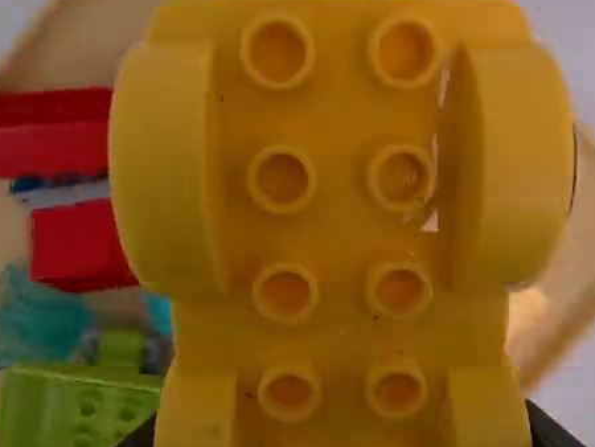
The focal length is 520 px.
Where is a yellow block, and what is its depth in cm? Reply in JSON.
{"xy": [343, 414], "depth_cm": 7.7}
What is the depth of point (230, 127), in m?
0.070
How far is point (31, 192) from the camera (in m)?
0.207
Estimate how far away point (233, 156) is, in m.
0.070
